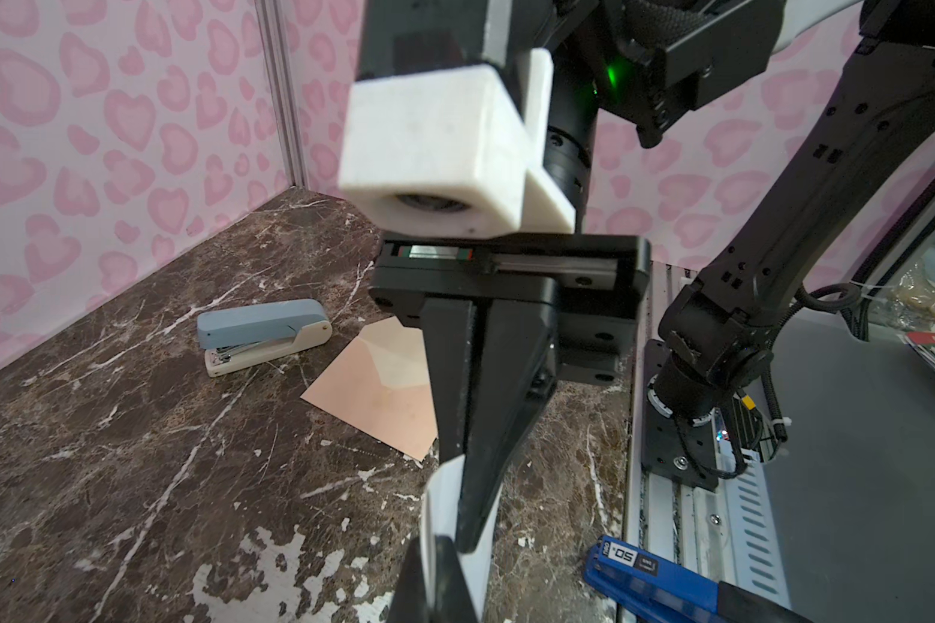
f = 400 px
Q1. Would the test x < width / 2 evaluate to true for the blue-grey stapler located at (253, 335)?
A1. yes

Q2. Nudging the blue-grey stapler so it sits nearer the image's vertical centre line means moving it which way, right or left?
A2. right

